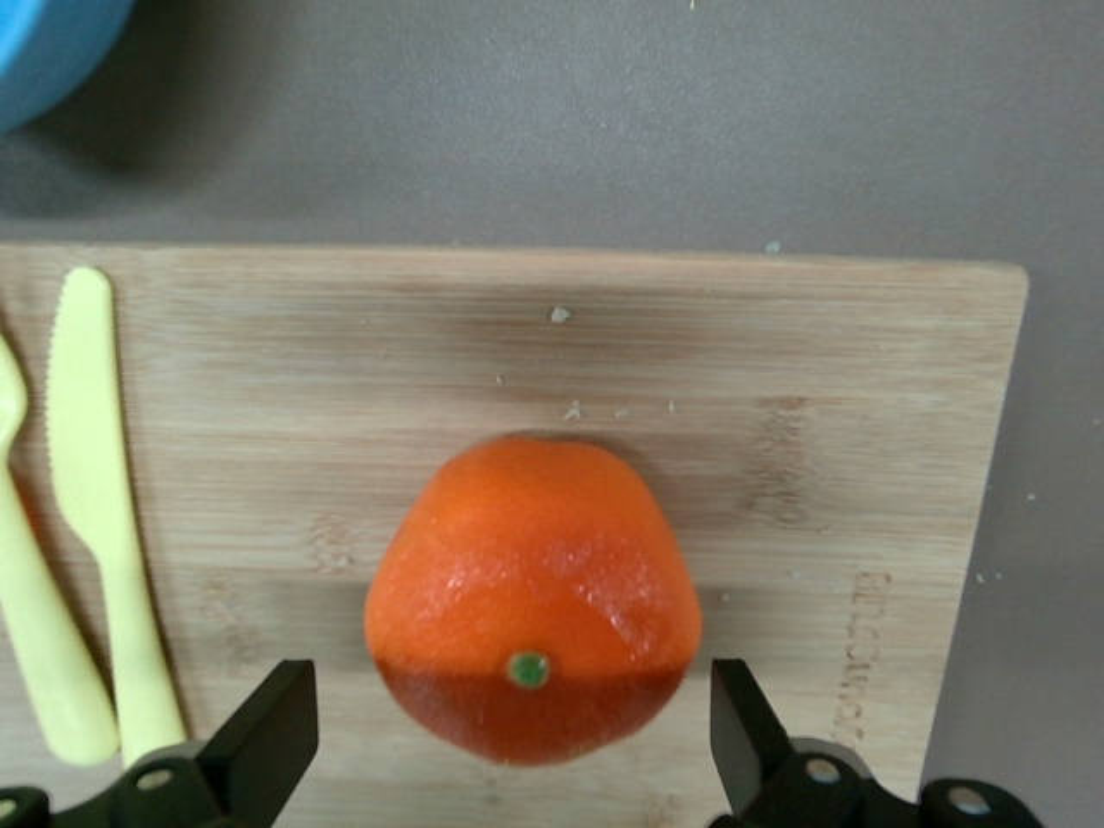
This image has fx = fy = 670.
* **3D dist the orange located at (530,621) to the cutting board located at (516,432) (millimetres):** 61
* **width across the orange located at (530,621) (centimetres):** 7
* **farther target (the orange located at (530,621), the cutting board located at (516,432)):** cutting board
